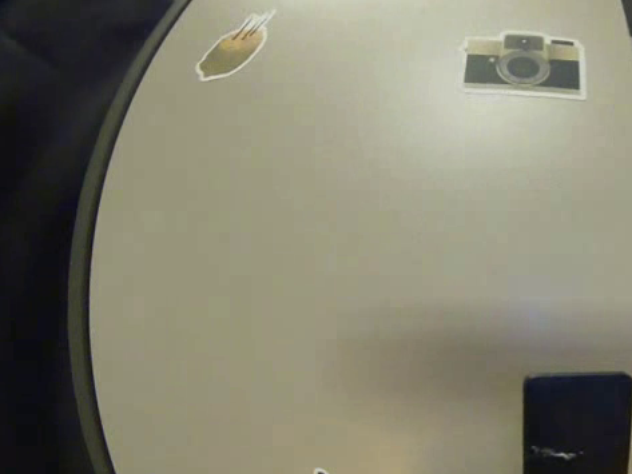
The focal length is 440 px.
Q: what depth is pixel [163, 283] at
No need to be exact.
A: Maybe 18 centimetres.
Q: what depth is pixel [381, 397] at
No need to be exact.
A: Maybe 13 centimetres.
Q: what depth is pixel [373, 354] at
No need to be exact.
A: Maybe 14 centimetres.
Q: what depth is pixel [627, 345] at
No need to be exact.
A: Maybe 10 centimetres.
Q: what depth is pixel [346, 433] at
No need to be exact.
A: Maybe 14 centimetres.
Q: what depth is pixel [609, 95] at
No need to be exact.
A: Maybe 13 centimetres.
